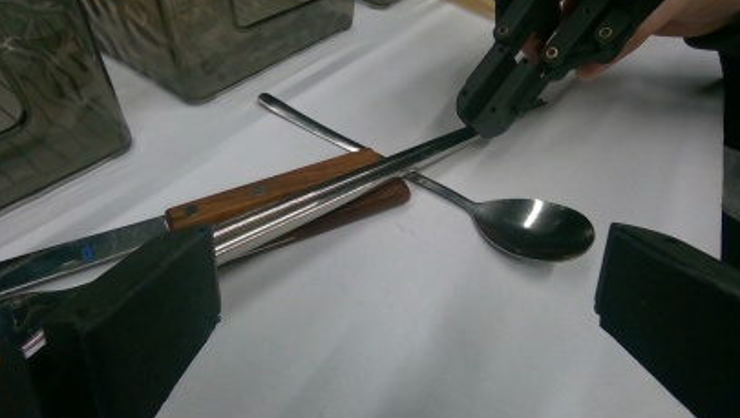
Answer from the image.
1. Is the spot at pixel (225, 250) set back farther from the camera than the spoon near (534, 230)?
no
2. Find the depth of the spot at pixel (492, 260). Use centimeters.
17.4 cm or so.
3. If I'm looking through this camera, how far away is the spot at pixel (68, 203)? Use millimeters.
About 167 mm.
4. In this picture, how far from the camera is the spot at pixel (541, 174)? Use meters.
Estimated at 0.216 m.
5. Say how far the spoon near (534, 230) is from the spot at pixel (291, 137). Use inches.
Roughly 5.1 in in a straight line.
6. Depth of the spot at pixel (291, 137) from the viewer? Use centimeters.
About 21.1 cm.
